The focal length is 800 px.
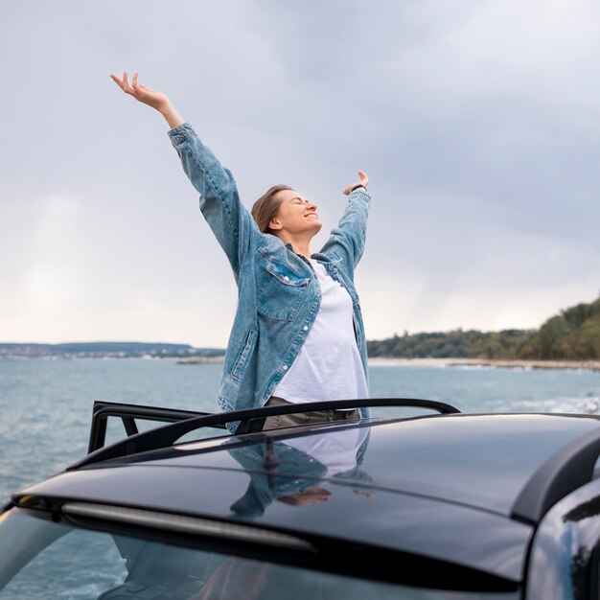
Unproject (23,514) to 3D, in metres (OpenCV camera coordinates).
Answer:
(-0.44, 0.34, 1.28)

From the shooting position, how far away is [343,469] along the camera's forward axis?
122 centimetres

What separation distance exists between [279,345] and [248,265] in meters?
0.34

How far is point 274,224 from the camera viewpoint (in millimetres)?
3559

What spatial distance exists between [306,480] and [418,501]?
17cm

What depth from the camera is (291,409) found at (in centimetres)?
174

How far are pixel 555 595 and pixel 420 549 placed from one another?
6.6 inches

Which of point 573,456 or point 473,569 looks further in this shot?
point 573,456

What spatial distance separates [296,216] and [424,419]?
197cm

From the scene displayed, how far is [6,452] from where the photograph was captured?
1166 inches

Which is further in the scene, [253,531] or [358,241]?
[358,241]

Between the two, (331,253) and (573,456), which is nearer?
(573,456)

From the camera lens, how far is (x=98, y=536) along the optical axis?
1208 millimetres

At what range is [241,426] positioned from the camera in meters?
1.85

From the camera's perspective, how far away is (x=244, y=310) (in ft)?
10.5

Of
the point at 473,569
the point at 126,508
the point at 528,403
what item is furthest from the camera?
the point at 528,403

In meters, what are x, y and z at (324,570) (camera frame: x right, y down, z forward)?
(0.03, 0.33, 0.98)

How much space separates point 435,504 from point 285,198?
104 inches

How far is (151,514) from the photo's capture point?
1.09 meters

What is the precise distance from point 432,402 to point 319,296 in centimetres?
120

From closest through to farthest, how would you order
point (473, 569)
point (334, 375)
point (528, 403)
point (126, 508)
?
point (473, 569)
point (126, 508)
point (334, 375)
point (528, 403)

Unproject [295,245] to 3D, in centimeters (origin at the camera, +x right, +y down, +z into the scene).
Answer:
(-2, -24, 354)

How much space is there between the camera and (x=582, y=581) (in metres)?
1.01
